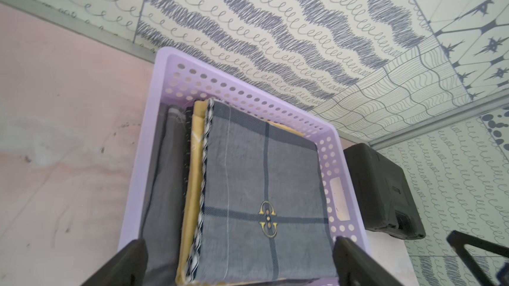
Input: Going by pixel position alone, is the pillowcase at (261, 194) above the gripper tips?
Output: yes
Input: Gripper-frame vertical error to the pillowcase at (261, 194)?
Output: down: 0.081 meters
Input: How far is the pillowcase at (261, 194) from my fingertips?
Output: 0.152 meters
